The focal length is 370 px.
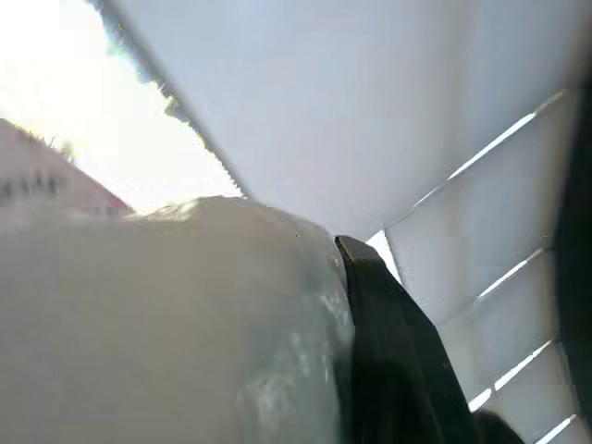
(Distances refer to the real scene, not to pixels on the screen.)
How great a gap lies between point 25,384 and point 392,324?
103 millimetres

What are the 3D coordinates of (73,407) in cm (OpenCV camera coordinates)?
(-5.8, 4.8, 9.3)

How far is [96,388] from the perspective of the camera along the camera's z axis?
9.5 centimetres

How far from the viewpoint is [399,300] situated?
0.069 metres

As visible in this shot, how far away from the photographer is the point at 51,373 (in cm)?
10.1

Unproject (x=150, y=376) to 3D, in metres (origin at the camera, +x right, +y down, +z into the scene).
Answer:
(-0.038, 0.040, 0.095)

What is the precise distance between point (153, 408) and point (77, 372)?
0.090 feet

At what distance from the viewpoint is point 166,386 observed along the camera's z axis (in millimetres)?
92

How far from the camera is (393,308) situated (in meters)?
0.067

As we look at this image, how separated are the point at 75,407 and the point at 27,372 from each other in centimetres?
2.3

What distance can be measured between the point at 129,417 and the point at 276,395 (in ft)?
0.138

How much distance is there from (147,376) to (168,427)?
17 mm

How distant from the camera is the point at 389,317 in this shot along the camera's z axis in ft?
0.216

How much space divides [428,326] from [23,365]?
0.368ft

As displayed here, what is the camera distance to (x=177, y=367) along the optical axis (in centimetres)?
9.2

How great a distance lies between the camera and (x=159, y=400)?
0.090 m

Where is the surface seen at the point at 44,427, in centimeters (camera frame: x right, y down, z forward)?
(-6.4, 5.2, 9.1)

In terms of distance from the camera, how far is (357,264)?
76 mm
